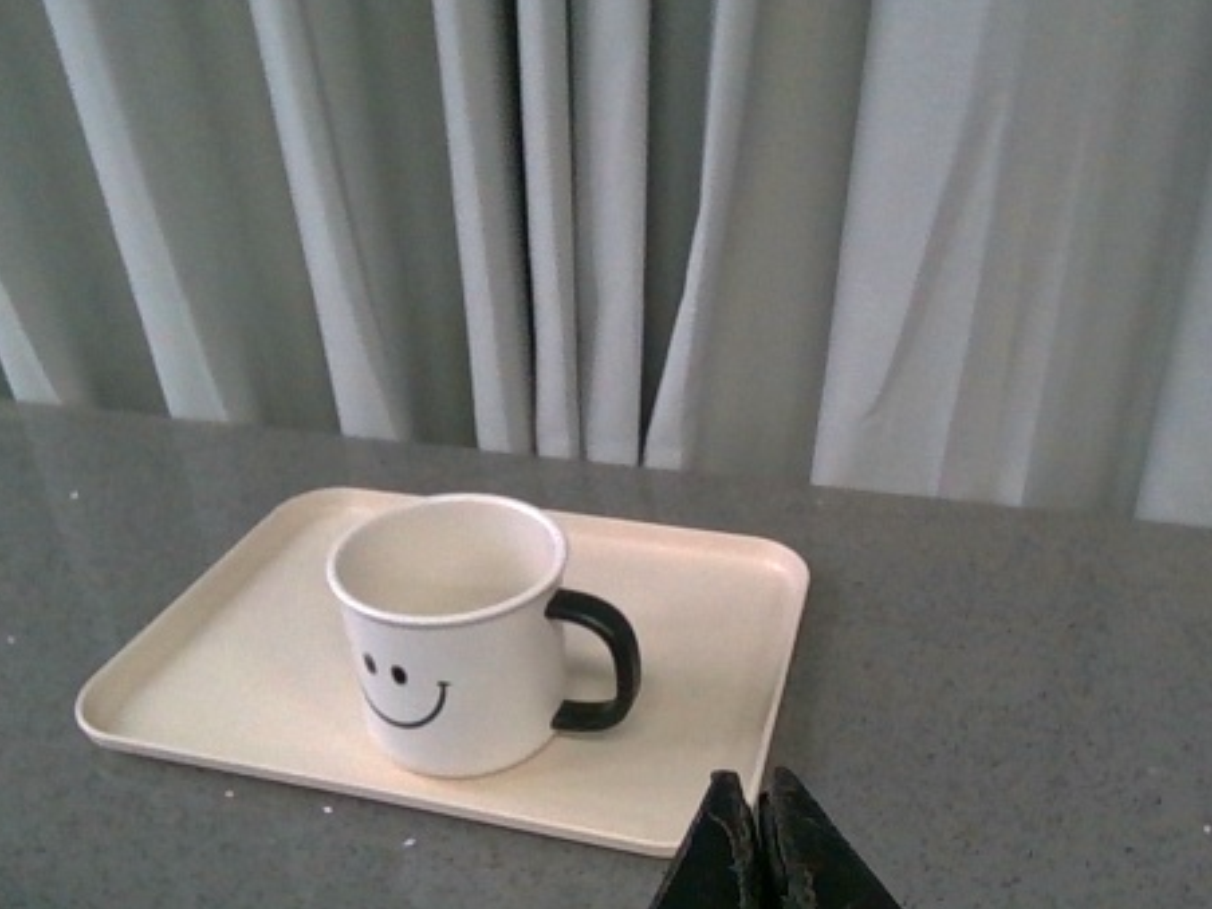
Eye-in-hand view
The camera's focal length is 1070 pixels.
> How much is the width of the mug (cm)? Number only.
9.1
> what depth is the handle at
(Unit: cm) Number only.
41.1
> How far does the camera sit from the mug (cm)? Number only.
41.1
